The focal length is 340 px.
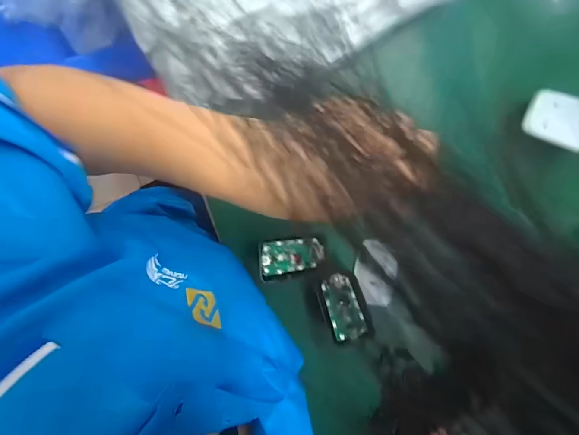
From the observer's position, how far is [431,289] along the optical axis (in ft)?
2.018

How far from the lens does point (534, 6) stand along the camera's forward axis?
54.2 centimetres

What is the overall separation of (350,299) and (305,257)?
0.209ft

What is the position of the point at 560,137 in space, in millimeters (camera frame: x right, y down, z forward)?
(254, -75, 338)

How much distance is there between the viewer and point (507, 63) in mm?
583

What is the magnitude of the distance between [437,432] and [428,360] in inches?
6.87

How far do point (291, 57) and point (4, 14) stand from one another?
468 millimetres

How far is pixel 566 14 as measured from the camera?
20.64 inches

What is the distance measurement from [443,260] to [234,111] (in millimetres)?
473

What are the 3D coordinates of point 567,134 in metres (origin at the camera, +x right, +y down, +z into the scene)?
(0.258, -0.077, 0.335)

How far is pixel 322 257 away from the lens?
1.113 ft

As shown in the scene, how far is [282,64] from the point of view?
29.9 centimetres

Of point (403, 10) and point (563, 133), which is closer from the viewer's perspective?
point (403, 10)

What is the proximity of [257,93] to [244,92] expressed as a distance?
13mm

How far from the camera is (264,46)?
11.55 inches

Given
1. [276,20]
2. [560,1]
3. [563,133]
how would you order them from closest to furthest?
[276,20] < [563,133] < [560,1]

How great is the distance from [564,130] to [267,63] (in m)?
0.284

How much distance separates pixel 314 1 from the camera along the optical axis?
0.905 feet

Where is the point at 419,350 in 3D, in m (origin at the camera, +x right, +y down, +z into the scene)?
(0.205, 0.213, 0.555)

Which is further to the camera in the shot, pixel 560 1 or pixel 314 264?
pixel 560 1

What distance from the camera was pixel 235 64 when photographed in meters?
0.299

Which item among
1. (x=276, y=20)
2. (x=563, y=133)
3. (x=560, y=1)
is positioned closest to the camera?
(x=276, y=20)

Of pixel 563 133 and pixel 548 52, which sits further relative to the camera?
pixel 548 52
